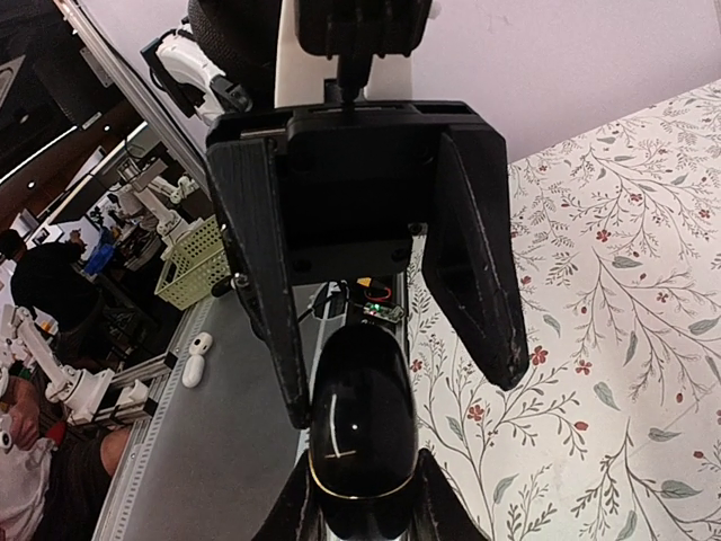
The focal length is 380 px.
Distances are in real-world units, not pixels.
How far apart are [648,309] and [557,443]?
0.485 feet

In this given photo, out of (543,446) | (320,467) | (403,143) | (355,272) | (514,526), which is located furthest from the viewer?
(543,446)

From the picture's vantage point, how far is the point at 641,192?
36.9 cm

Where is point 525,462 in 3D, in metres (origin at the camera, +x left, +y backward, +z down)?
(-0.128, -0.257, 0.153)

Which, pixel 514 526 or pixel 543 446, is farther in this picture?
pixel 543 446

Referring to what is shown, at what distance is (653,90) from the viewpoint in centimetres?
49.3

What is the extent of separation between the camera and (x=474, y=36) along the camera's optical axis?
0.495m

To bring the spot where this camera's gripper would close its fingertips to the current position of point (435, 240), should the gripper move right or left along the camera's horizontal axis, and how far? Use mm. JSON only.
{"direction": "right", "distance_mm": 26}

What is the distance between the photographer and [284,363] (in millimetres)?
80

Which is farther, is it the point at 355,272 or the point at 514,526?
the point at 514,526

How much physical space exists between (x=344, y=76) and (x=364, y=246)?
0.063 meters

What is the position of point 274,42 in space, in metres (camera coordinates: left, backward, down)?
(0.040, -0.153, -0.104)

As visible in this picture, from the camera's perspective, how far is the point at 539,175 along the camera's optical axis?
503 millimetres

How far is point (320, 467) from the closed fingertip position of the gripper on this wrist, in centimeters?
2.7

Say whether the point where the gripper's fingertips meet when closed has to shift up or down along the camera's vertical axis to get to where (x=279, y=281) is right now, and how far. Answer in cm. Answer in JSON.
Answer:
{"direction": "up", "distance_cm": 4.9}

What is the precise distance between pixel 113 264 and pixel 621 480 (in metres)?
3.821

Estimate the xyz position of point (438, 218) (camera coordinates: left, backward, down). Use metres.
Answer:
(-0.028, -0.136, -0.018)

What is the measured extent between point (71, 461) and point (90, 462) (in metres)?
0.091

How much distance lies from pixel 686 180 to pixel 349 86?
0.449 meters

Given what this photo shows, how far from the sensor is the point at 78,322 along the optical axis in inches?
83.52

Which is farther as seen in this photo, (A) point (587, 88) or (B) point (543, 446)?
(A) point (587, 88)

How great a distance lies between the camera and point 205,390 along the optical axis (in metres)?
0.570

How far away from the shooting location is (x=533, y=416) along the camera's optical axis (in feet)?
0.925

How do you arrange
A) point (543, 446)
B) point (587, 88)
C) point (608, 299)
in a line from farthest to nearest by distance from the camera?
1. point (587, 88)
2. point (608, 299)
3. point (543, 446)

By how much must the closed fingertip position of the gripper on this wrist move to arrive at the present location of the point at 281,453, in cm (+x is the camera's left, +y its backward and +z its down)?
(9.4, -30.3, 15.8)

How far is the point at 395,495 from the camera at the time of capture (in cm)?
6.8

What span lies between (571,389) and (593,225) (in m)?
0.203
